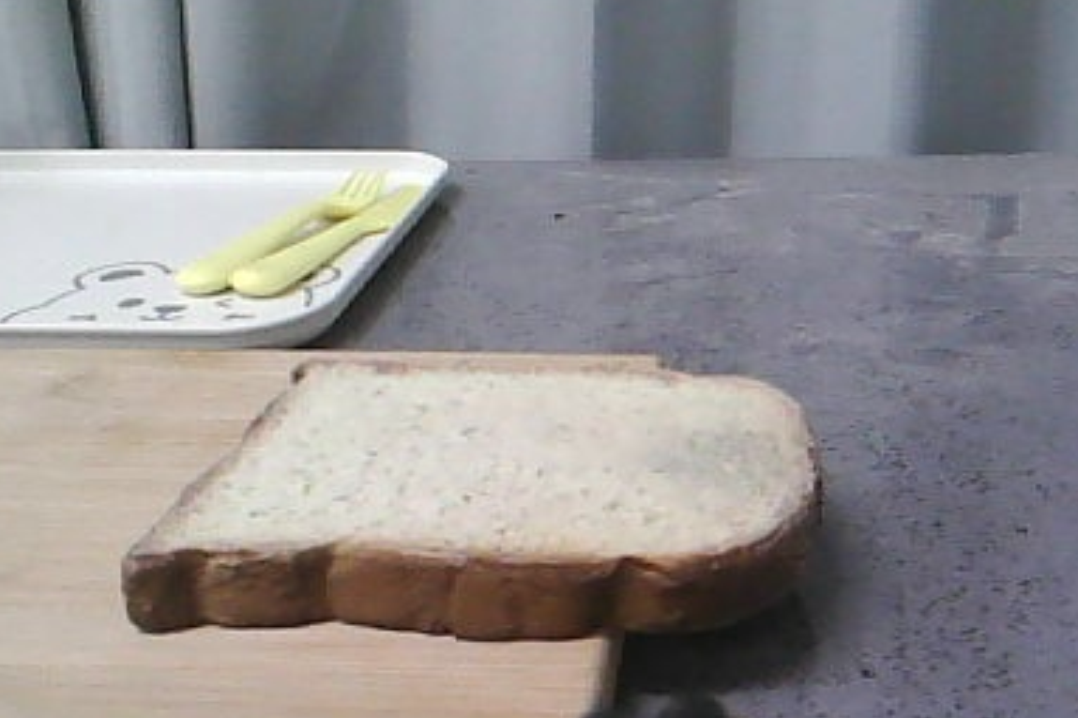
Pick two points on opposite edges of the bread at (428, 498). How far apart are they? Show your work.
Real size ≈ 13.7 cm
Opposite edges: (181, 498), (817, 498)
Apparent size = 817 − 181 = 636 px
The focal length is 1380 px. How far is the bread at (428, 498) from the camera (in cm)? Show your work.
Distance from the camera = focal length × real size ÷ apparent size = 1380 × 13.7 ÷ 636 = 29.7 cm
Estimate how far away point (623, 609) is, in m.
0.276
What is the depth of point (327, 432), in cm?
33.5
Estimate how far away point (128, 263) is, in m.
0.571
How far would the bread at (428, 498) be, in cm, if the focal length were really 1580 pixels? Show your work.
Distance from the camera = focal length × real size ÷ apparent size = 1580 × 13.7 ÷ 636 = 34.0 cm
